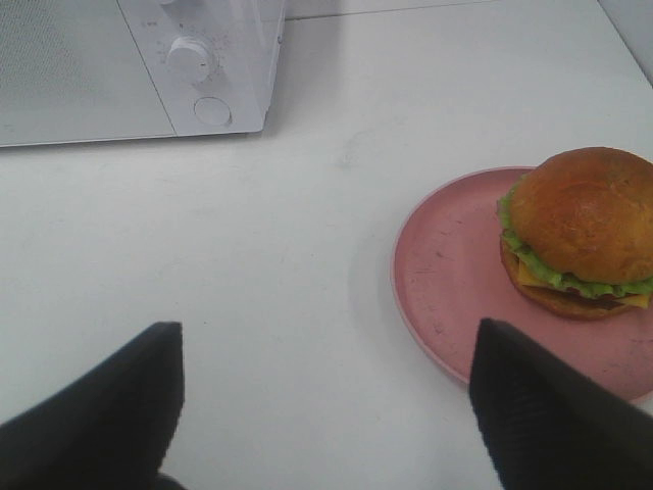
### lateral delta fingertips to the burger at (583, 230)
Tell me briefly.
My estimate is 15.8 cm right.

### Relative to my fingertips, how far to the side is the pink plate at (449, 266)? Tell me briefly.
10.4 cm right, roughly.

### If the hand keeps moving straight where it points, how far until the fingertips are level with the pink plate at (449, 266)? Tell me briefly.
Close to 26.5 cm.

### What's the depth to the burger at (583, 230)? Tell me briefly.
Maybe 30.9 cm.

